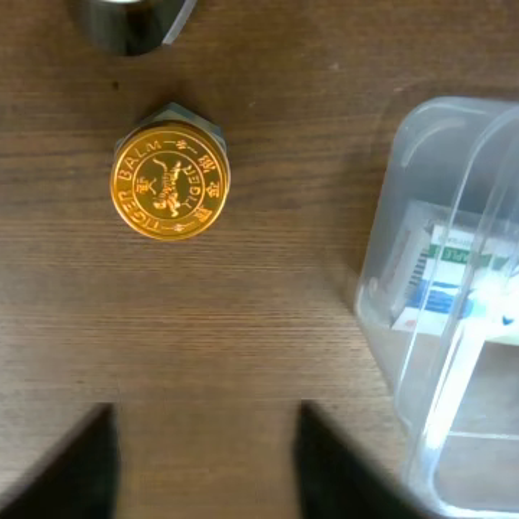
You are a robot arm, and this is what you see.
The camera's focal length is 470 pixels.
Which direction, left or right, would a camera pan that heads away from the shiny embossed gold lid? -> Right.
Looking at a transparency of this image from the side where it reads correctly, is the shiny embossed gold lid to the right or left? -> Left.
